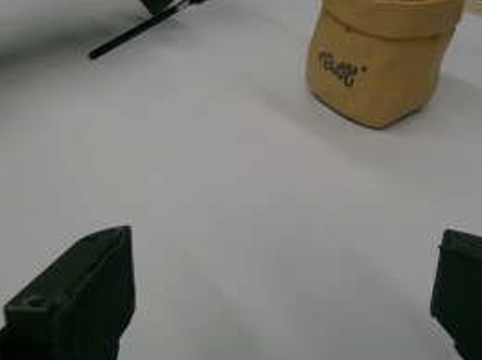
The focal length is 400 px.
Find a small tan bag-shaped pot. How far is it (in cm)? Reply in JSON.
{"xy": [381, 39], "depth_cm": 21.3}
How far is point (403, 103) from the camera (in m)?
0.240
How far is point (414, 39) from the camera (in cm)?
20.9
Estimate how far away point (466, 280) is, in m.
0.085
